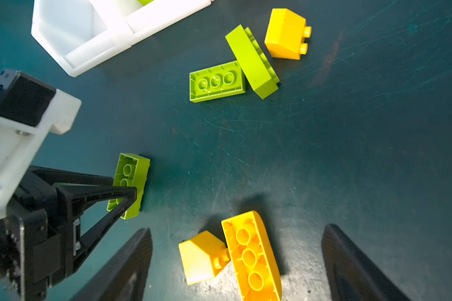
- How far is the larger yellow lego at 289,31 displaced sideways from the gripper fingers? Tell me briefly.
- From here, 2.0 inches right.
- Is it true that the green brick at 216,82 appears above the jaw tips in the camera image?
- Yes.
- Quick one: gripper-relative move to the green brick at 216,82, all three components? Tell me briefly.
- I'd say 0.7 inches left, 0.9 inches up and 6.7 inches forward.
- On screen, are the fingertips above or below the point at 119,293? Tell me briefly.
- The fingertips appear above the point at 119,293 in the photo.
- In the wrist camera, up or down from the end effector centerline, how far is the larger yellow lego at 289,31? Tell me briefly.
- I'd say 2.9 inches up.
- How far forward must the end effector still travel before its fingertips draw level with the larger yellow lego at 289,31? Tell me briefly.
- 5.8 inches ahead.
